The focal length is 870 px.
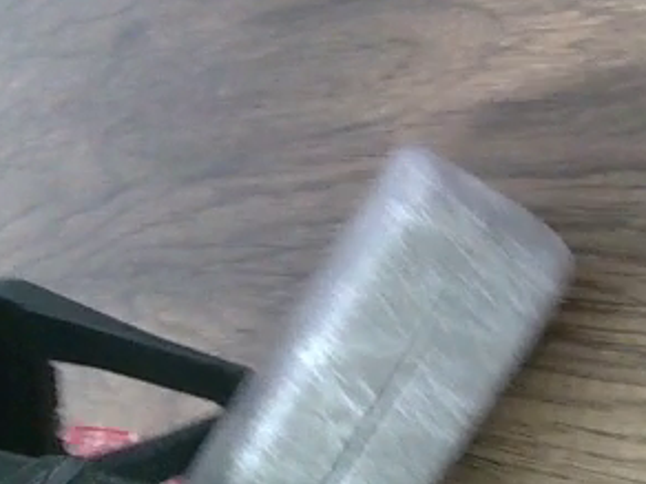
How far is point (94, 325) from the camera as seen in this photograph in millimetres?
219

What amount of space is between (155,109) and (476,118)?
207mm

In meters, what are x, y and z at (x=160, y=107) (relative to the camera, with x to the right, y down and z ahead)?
(-0.073, -0.062, 0.398)

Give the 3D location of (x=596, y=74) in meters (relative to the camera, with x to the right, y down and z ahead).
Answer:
(0.067, -0.041, 0.205)

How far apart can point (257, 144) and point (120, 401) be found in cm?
12.0

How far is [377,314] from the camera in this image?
152 mm

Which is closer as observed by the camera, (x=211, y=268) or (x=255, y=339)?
(x=255, y=339)

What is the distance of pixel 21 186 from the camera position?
52.4 centimetres

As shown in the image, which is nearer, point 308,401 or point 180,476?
point 308,401

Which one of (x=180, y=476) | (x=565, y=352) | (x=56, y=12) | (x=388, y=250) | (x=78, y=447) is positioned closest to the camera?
(x=388, y=250)

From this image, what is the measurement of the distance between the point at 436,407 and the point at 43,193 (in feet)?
1.25

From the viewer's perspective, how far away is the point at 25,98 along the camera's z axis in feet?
1.85

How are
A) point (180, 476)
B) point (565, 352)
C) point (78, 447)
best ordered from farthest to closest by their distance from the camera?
1. point (78, 447)
2. point (180, 476)
3. point (565, 352)

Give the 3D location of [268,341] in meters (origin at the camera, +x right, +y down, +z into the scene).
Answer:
(-0.017, 0.032, 0.286)

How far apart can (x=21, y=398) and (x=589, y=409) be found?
0.14m

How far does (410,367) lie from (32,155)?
422 millimetres

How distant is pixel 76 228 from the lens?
17.31 inches

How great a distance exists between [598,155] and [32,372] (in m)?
0.15

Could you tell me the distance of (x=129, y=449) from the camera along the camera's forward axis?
21.8 cm

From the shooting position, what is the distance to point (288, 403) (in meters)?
0.16

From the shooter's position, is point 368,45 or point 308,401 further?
point 368,45

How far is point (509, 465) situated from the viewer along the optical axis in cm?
19.9

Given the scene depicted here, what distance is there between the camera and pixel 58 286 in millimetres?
438
